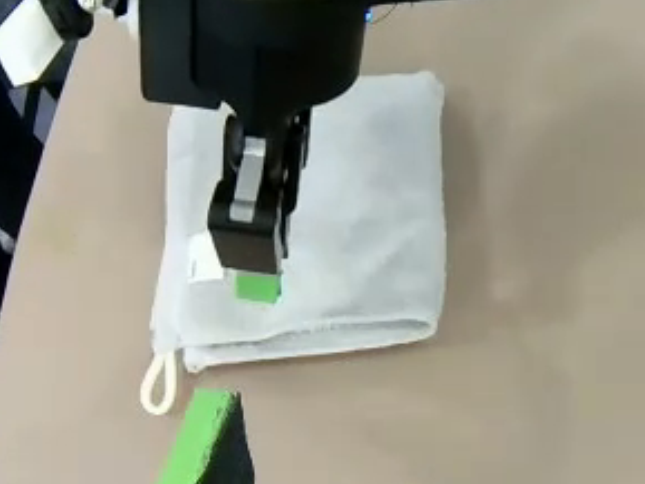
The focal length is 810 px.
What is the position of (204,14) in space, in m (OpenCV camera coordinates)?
(-0.047, -0.085, 0.299)

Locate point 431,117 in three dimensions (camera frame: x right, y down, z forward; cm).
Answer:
(7.0, -8.1, 51.5)

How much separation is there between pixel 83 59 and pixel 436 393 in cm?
39.1

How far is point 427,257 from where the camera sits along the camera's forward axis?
473 millimetres

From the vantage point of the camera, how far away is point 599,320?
1.412ft

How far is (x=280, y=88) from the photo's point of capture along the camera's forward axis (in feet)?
1.02

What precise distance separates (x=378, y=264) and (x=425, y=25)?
18.4 centimetres

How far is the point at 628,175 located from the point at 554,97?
2.92 inches

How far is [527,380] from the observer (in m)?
0.43

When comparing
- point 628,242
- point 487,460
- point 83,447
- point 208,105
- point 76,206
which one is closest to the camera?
point 208,105

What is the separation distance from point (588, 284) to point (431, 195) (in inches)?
4.35

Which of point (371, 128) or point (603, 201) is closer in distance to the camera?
point (603, 201)

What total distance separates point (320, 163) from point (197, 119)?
103mm

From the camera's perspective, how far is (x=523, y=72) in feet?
1.69

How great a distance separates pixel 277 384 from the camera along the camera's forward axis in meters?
0.46

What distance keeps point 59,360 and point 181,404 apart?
0.10 m

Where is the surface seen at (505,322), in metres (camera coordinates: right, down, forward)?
(0.101, 0.046, 0.444)

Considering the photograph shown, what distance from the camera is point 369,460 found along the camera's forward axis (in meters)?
0.43

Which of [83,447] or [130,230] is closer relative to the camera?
[83,447]

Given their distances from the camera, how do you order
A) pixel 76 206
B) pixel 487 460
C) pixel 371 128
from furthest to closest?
pixel 76 206 → pixel 371 128 → pixel 487 460

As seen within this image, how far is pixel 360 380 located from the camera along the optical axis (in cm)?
45.1

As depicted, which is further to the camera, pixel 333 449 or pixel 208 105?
pixel 333 449

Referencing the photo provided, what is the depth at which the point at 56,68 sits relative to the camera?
4.552 ft
